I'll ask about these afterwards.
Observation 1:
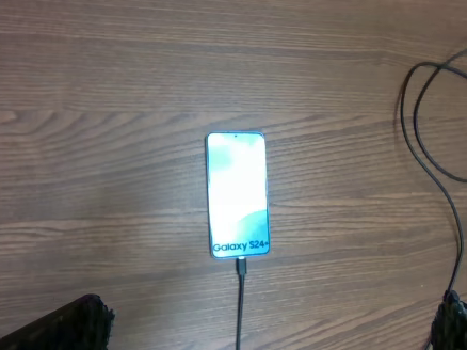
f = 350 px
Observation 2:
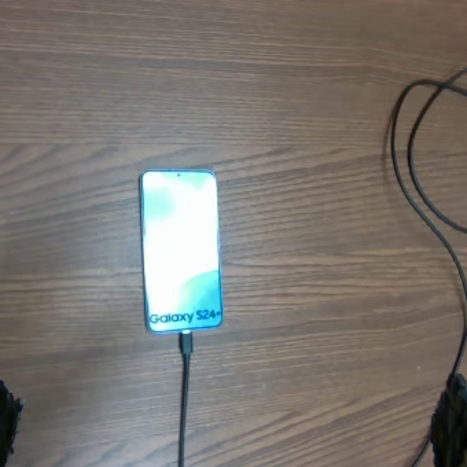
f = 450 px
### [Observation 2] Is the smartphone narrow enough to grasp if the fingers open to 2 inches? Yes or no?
no

